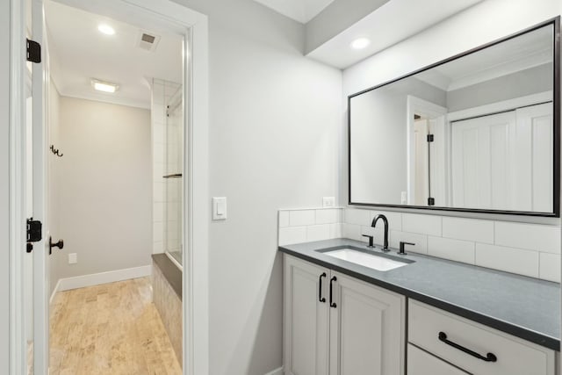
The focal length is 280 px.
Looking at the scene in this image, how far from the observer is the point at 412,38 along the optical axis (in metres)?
1.61

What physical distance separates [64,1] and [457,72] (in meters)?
1.84

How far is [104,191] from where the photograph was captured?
3.57m

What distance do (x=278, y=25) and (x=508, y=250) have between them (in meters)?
1.72

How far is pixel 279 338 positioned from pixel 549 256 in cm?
143

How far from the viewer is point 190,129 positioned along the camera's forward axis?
55.6 inches

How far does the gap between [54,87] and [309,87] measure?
8.85ft

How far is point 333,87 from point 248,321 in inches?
65.1

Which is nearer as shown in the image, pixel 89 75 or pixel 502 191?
pixel 502 191

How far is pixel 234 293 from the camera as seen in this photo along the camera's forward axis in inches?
61.8

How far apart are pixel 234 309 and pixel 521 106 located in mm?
1707

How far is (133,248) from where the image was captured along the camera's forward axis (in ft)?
12.3

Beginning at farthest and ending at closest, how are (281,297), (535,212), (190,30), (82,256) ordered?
(82,256), (281,297), (190,30), (535,212)

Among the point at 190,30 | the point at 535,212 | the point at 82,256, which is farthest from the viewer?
the point at 82,256

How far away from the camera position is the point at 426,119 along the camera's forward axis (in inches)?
62.0

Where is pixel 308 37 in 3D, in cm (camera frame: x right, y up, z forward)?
(18, 99, 184)

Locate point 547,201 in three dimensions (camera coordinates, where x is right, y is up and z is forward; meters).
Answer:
(1.08, -0.06, 1.14)

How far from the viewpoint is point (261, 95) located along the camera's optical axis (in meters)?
1.67

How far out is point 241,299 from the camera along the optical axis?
160 centimetres

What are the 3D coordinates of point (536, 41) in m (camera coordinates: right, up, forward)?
(1.07, 0.61, 1.17)

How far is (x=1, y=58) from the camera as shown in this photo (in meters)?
0.93

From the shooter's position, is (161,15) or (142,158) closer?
(161,15)
